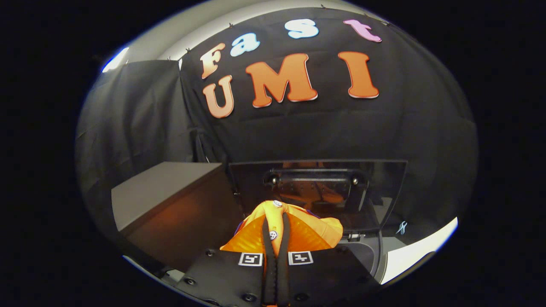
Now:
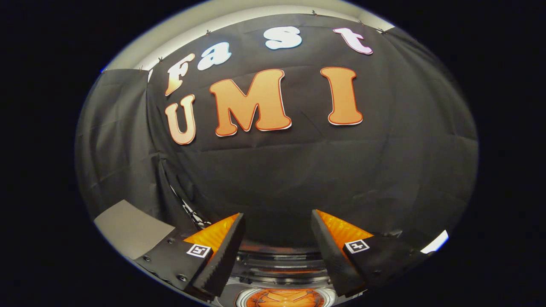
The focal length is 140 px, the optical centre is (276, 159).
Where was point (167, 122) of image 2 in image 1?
[205, 100]
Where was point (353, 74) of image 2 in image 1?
[366, 57]
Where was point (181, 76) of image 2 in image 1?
[215, 62]
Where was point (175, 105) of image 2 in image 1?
[213, 85]
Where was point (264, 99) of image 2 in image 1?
[293, 76]
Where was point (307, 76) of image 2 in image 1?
[327, 58]
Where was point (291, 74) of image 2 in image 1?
[314, 57]
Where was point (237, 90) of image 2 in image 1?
[270, 70]
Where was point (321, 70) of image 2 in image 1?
[339, 54]
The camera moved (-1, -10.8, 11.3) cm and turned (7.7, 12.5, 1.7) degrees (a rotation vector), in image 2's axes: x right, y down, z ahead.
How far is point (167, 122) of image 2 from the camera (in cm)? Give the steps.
Match in image 1: (205, 100)
Lens distortion: too large to triangulate
Estimated depth ≈ 75.2 cm
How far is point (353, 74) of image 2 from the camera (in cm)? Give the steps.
Match in image 1: (366, 57)
Lens distortion: too large to triangulate
Estimated depth ≈ 44.4 cm
